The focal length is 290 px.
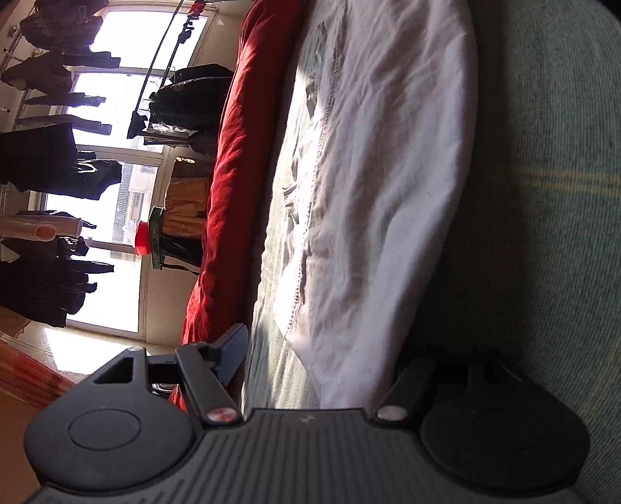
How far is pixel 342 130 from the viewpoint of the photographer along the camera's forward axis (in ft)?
0.71

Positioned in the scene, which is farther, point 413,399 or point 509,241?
point 509,241

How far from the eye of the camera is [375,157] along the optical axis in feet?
0.54

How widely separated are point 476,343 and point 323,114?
0.26 m

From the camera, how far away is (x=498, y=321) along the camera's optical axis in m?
0.09

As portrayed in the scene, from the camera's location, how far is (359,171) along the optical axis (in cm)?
17.3

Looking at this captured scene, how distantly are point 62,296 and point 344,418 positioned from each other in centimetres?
210.6

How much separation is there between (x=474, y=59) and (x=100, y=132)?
7.908 ft

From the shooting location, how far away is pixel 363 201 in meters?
0.17

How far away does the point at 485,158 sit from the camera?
0.316 ft

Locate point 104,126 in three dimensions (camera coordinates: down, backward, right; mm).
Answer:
(-1023, -1607, -1521)

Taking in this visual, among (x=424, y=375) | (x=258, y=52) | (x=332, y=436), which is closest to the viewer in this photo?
(x=332, y=436)

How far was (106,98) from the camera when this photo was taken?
1619mm

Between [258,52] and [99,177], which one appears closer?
[258,52]

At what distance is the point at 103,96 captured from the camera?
1.56m

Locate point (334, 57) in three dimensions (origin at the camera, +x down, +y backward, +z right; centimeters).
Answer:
(-22.1, -25.5, 3.0)

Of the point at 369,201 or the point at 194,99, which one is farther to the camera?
the point at 194,99

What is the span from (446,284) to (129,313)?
2666 mm

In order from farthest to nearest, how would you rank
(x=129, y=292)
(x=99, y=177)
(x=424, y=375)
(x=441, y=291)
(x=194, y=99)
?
(x=129, y=292)
(x=99, y=177)
(x=194, y=99)
(x=441, y=291)
(x=424, y=375)

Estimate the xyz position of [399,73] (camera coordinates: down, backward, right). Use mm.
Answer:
(-116, -144, 57)

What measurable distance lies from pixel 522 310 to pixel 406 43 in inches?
6.68

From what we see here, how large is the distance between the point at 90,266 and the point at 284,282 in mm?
2229

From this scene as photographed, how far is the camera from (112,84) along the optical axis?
1731mm
